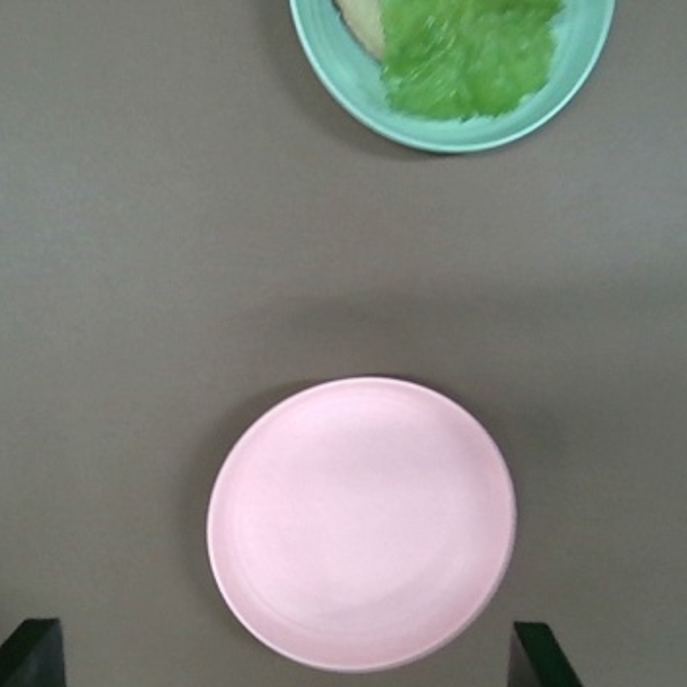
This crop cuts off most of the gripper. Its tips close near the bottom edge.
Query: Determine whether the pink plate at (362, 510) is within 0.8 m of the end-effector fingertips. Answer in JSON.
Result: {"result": true}
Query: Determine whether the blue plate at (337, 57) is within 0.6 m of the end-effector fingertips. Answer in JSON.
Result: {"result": true}
